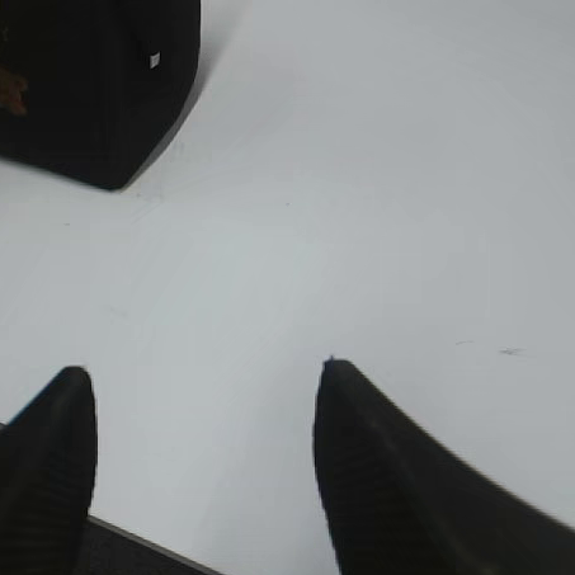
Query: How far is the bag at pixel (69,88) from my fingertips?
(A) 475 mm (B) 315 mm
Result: B
